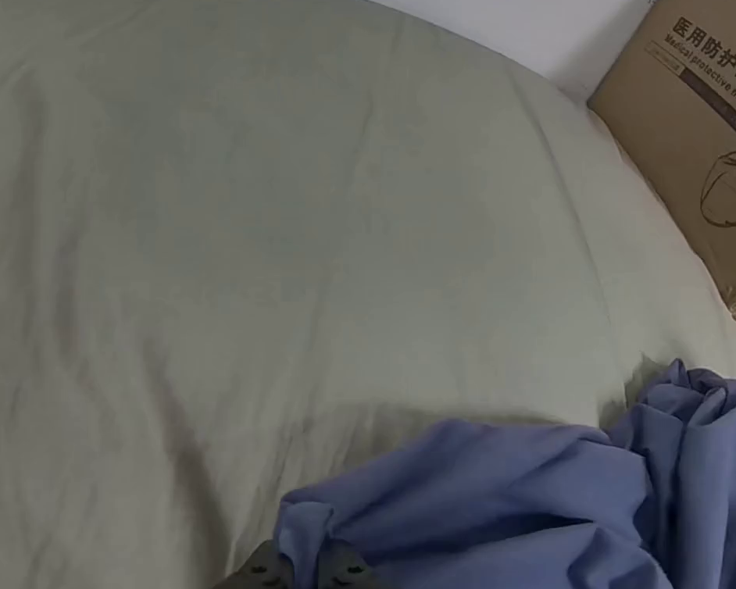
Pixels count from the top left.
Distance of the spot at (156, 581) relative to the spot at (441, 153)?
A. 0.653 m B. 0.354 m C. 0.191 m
B. 0.354 m
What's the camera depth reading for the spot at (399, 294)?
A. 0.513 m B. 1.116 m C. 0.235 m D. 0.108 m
C. 0.235 m
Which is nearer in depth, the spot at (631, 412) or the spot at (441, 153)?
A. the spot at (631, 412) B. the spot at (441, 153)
A. the spot at (631, 412)
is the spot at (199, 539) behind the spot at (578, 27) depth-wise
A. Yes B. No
B. No
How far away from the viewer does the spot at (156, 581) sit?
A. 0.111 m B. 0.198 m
A. 0.111 m
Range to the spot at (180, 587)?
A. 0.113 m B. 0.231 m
A. 0.113 m
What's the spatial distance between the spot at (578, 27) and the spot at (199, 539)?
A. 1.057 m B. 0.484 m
A. 1.057 m
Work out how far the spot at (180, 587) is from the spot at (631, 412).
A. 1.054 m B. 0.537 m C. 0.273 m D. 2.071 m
C. 0.273 m
